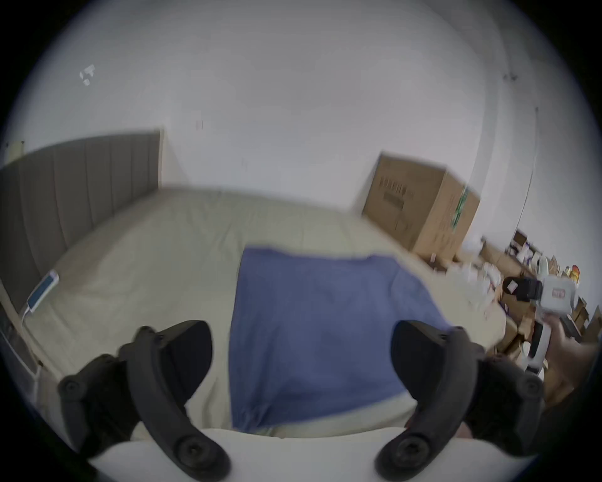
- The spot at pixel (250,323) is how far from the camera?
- 329 millimeters
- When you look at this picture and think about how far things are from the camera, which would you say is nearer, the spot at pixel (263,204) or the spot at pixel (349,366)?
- The spot at pixel (349,366)
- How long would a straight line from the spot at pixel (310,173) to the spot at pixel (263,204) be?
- 375 millimeters
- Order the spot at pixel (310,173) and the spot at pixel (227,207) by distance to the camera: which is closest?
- The spot at pixel (227,207)
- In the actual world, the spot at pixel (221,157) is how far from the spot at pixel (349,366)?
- 1185 millimeters
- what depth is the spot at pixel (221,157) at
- 965 millimeters
